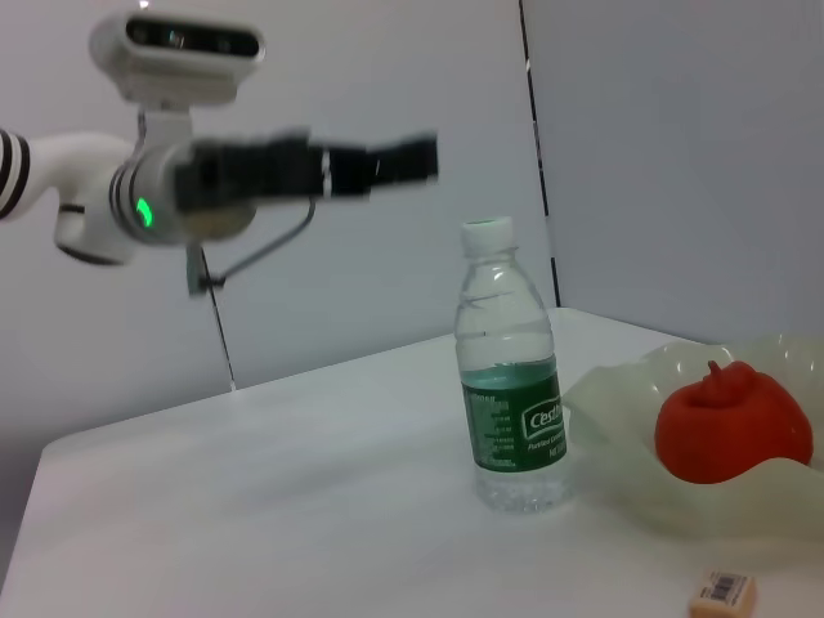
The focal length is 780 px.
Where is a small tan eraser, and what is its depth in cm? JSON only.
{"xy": [725, 595], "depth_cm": 35.1}
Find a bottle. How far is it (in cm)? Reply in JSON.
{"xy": [505, 346], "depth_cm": 45.5}
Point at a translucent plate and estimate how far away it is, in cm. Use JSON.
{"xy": [777, 501], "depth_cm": 37.9}
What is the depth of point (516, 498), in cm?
47.3
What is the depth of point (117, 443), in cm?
73.9
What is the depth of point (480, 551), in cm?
44.5
